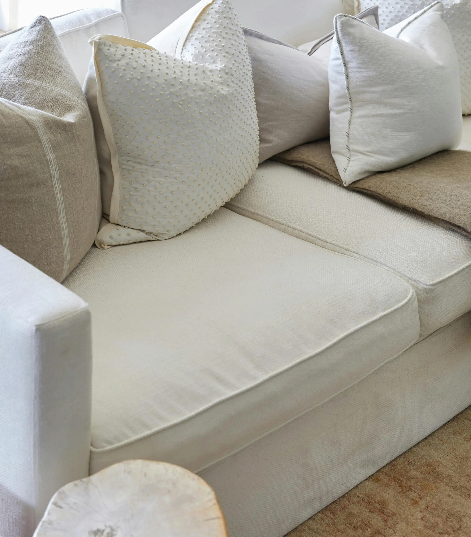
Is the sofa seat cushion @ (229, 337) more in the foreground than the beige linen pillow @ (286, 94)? yep
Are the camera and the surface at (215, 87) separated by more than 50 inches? yep
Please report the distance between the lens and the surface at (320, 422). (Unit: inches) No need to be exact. It's 85 inches away.
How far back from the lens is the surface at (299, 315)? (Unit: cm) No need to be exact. Estimated at 206 centimetres.
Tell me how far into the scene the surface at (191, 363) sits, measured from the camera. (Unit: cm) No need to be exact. Depth: 190 centimetres.
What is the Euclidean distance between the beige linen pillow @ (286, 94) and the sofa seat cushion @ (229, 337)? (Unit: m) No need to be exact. Somewhere around 1.02 metres.
